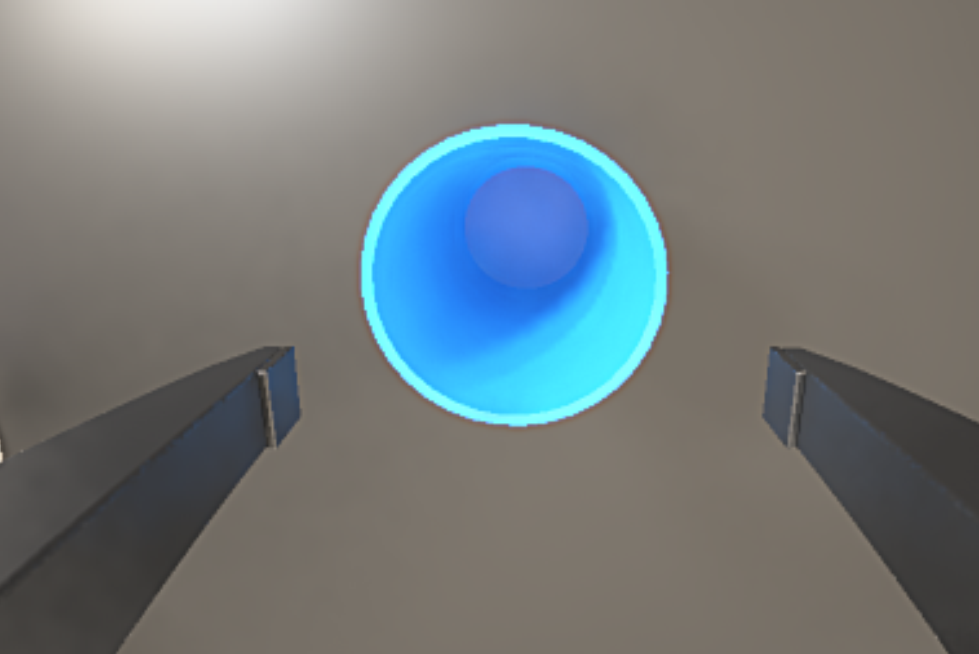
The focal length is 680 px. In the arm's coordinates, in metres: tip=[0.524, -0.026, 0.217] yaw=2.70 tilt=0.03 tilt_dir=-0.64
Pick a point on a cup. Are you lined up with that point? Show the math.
Cup: at (515, 275)
Where the gripper would land: (541, 254)
Offset right in the picture: about -0.010 m
Offset up in the picture: about -0.008 m
Picture right, in the arm's axes = (cos(yaw), sin(yaw)) = (cos(2.70), sin(2.70)) = (-0.904, 0.427)
Picture up, in the arm's axes = (-sin(yaw), cos(yaw)) = (-0.427, -0.904)
Move = offset right * picture right + offset up * picture up = -0.010 * (-0.904, 0.427) + (-0.008) * (-0.427, -0.904) = (0.012, 0.003) m
Goal = tip + move = (0.524, -0.026) + (0.012, 0.003) = (0.536, -0.023) m
Length of the move = sqrt(0.012^2 + 0.003^2) = 0.012 m
Lined up (within 0.02 m)? 0.012 < 0.02, so yes
